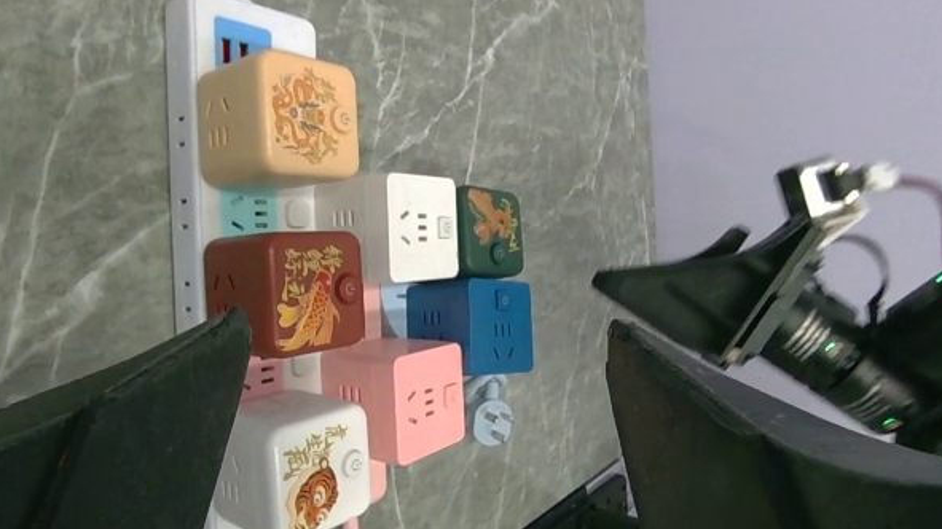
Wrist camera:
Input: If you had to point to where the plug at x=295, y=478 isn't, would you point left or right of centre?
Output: Right
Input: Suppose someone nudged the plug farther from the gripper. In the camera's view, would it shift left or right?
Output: Left
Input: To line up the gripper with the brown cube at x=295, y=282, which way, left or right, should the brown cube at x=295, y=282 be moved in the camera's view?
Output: Right
